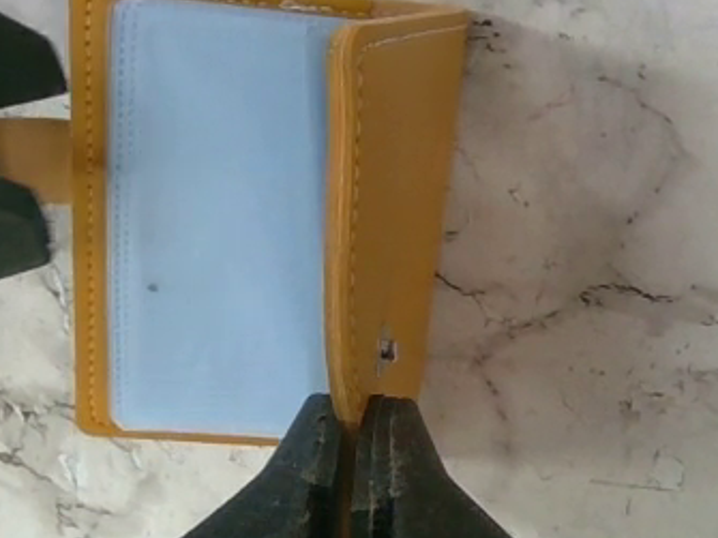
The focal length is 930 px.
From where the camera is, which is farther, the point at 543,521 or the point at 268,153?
the point at 543,521

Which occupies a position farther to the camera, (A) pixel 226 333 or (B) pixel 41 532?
(B) pixel 41 532

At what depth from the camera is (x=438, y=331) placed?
0.21 metres

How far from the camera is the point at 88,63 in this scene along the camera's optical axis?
167 millimetres

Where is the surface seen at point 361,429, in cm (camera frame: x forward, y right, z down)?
(13.0, 0.0, 2.3)

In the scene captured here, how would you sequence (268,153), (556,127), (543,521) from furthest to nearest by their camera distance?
1. (543,521)
2. (556,127)
3. (268,153)

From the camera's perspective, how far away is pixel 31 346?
297mm

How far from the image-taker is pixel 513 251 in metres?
0.19

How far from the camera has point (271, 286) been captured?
16.7cm

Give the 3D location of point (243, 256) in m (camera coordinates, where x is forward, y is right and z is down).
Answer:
(0.167, -0.020, -0.002)

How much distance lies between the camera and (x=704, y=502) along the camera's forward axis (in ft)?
0.59

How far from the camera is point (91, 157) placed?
17.0cm

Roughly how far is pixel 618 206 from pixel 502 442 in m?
0.06

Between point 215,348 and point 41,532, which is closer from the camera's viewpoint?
point 215,348

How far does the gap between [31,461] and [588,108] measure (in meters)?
0.23

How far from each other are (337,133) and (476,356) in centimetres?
8.5

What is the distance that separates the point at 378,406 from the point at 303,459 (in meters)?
0.03

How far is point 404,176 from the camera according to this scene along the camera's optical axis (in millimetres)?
160

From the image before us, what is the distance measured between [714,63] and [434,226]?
0.06 meters

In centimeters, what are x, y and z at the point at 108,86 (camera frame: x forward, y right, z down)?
(16.7, -4.4, -3.2)

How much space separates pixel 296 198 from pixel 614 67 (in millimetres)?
65

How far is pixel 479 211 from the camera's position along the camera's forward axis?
0.20 m

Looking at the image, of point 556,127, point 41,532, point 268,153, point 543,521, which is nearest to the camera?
point 268,153
